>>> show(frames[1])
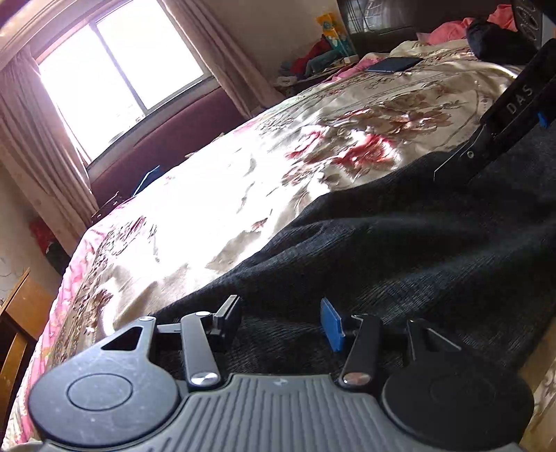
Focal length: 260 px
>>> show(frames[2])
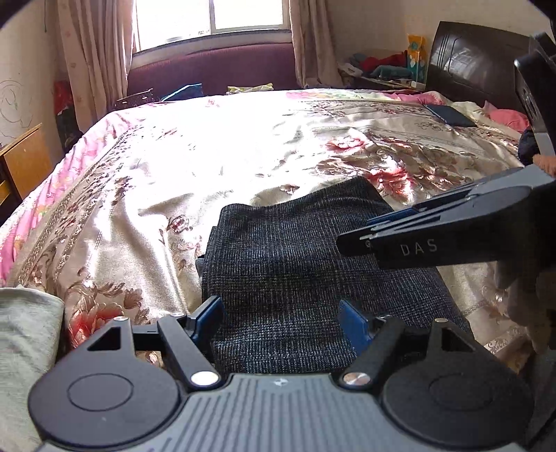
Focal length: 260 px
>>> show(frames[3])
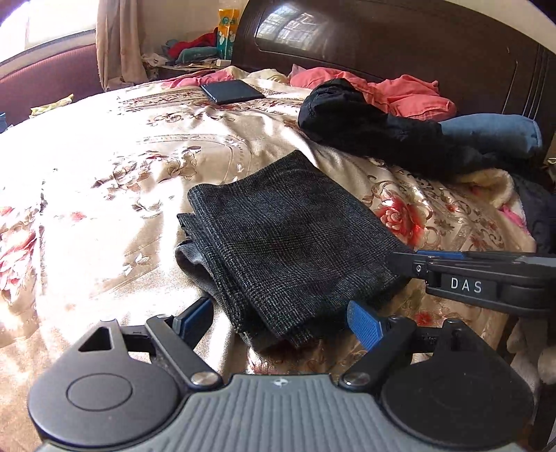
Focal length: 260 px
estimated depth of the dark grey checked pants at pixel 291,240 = 0.8 ft
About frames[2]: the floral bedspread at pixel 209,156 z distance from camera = 1.6 ft
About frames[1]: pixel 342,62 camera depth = 4.8 ft
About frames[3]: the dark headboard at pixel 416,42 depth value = 2.0 ft
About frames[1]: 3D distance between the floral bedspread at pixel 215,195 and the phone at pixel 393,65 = 2.9 ft
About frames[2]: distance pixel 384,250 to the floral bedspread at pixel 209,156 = 1.5 ft
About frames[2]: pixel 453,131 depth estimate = 2.1 ft
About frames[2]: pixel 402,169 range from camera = 1.4 ft
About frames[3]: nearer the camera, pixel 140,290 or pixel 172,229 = Pixel 140,290
